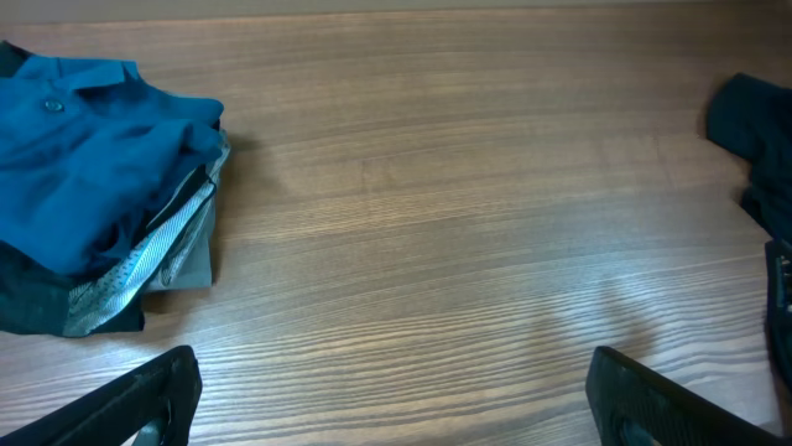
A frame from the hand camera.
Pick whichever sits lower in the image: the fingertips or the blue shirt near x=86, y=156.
The fingertips are lower in the image.
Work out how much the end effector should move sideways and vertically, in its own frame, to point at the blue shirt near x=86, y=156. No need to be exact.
Move the gripper 0.29 metres to the left and 0.03 metres down.
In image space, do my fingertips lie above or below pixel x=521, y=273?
In the photo, the fingertips are below pixel x=521, y=273.
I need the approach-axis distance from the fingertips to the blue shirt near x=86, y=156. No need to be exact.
0.28 metres or so.
